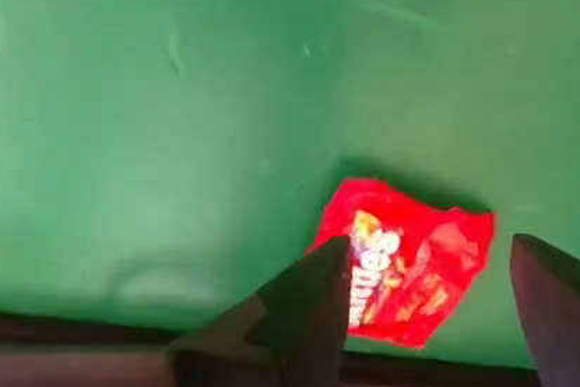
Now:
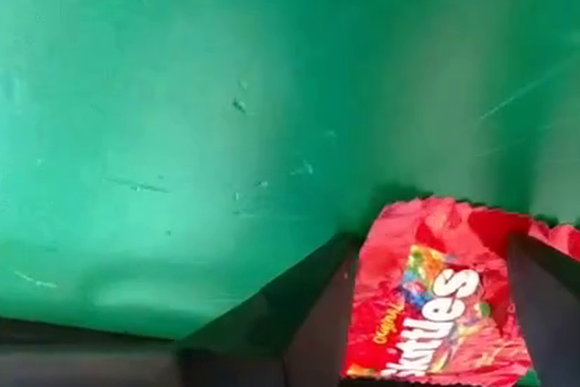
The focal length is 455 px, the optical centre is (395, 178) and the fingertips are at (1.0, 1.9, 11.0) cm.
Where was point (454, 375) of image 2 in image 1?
[382, 327]
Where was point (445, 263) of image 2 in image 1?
[378, 226]
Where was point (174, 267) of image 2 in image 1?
[185, 254]
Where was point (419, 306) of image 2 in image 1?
[360, 258]
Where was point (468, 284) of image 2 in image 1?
[393, 244]
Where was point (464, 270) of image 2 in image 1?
[390, 233]
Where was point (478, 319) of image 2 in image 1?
[399, 273]
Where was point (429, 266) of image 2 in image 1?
[368, 227]
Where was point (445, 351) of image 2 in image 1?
[374, 300]
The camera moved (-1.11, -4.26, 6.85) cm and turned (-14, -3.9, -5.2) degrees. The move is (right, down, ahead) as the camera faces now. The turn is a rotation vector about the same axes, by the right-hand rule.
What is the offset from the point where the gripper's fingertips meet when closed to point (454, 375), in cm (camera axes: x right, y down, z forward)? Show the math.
Match in image 1: (382, 327)
Lens distortion: small
Corrected for the turn = (382, 327) rotated by (14, 3.9, 5.2) degrees = (405, 211)
Parallax in y = 211 - 375 = -164 px
Pixels from centre = 211 - 178 = 33 px
Depth = (focal length * move down - pixels from centre * move ahead) / parallax = (455 * (-4.26) - 33 * 6.85) / (-164) = (-1938.3 - 226.05) / (-164) = -2164.35 / (-164) = 13.2 cm
Right of the camera = (x - centre x) * depth / focal length = (454 - 395) * 13.2 / 455 = 1.7 cm
Down from the camera = (y - centre y) * depth / focal length = (375 - 178) * 13.2 / 455 = 5.7 cm
Offset = (right, down, depth) - fingertips = (1.7, 5.7, 13.2) - (1.0, 1.9, 11.0) = (0.7, 3.8, 2.2) cm
If I closed now, would that point be between the fingertips? no
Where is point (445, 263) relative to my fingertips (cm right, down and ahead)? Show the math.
Match in image 1: (378, 226)
Lens distortion: small
Corrected for the turn = (378, 226) rotated by (14, 3.9, 5.2) degrees = (410, 114)
Parallax in y = 114 - 263 = -149 px
Pixels from centre = 114 - 178 = -64 px
Depth = (focal length * move down - pixels from centre * move ahead) / parallax = (455 * (-4.26) - (-64) * 6.85) / (-149) = (-1938.3 - (-438.4)) / (-149) = -1499.9 / (-149) = 10.1 cm
Right of the camera = (x - centre x) * depth / focal length = (445 - 395) * 10.1 / 455 = 1.1 cm
Down from the camera = (y - centre y) * depth / focal length = (263 - 178) * 10.1 / 455 = 1.9 cm
Offset = (right, down, depth) - fingertips = (1.1, 1.9, 10.1) - (1.0, 1.9, 11.0) = (0.1, 0.0, -0.9) cm
If I closed now, would that point be between the fingertips? yes
